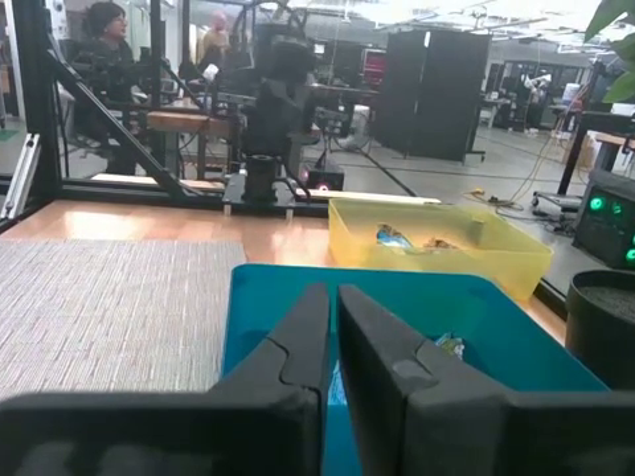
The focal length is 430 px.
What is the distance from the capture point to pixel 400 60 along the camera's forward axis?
14.224ft

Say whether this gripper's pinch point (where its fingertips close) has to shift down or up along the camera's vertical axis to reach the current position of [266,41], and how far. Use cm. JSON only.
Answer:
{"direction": "up", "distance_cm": 28.1}

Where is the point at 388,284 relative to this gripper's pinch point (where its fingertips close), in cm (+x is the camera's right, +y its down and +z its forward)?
(6.3, 2.7, 31.0)

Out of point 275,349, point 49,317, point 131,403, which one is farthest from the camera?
point 49,317

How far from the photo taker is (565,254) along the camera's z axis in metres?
3.217

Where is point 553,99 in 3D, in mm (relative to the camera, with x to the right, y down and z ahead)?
(2367, -1390, 4413)

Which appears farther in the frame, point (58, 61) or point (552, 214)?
point (552, 214)

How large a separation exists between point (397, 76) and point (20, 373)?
4.531 meters

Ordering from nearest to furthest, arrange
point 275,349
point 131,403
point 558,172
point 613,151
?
point 131,403 < point 275,349 < point 613,151 < point 558,172

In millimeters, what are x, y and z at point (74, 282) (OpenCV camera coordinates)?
(-269, 49, 458)

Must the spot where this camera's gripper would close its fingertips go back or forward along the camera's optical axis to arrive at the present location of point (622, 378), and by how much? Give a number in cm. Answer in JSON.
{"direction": "forward", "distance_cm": 22.4}

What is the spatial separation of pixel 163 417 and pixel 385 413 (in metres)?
0.041

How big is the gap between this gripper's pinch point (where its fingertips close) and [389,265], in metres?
0.391

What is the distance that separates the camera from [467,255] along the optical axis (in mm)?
500

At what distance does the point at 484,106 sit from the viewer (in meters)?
4.466

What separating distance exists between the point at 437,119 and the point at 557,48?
1.294 metres

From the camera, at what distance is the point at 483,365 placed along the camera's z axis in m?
0.404

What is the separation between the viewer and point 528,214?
12.250 feet

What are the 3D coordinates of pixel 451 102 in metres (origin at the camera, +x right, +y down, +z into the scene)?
(1.367, -1.388, 4.454)

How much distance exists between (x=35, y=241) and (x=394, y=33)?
438.3cm

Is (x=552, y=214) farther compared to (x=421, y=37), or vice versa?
(x=421, y=37)

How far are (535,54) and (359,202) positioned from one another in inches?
178.93

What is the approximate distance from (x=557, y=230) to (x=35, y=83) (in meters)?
3.820

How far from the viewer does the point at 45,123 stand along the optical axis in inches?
26.17

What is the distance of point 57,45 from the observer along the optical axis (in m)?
0.638

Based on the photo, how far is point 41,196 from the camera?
0.688 metres

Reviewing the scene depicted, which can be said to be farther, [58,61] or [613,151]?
[613,151]
